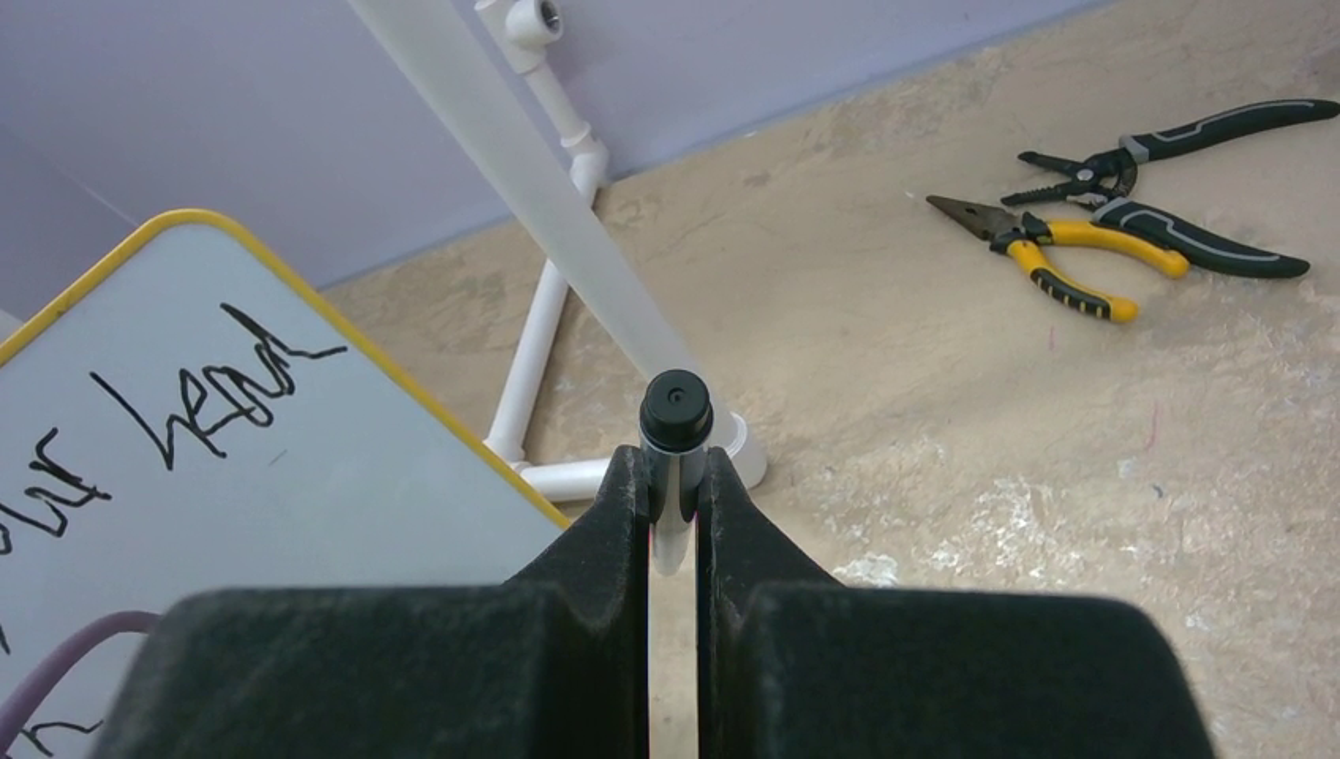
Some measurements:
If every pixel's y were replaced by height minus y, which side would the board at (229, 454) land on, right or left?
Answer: left
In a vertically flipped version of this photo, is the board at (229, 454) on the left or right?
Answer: left
